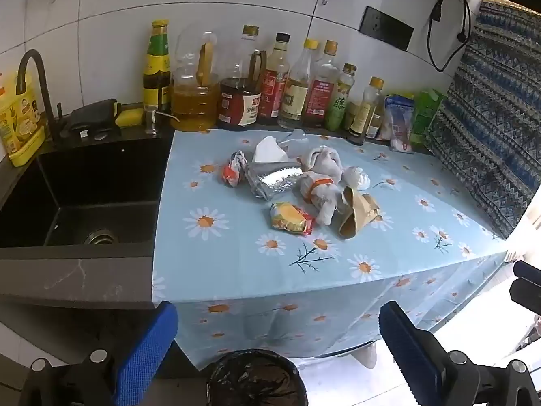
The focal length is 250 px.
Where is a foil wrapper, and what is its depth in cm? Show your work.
Location: (271, 178)
Endpoints: (248, 181), (298, 180)
Size in pixels = √((298 - 248)² + (181 - 180)²) = 50 px
Physical size ≈ 8.0 cm
Distance = focal length × physical size / size in pixels = 250 × 8.0 / 50 = 40.0 cm
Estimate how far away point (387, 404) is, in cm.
95.7
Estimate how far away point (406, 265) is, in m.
0.378
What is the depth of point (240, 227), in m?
0.361
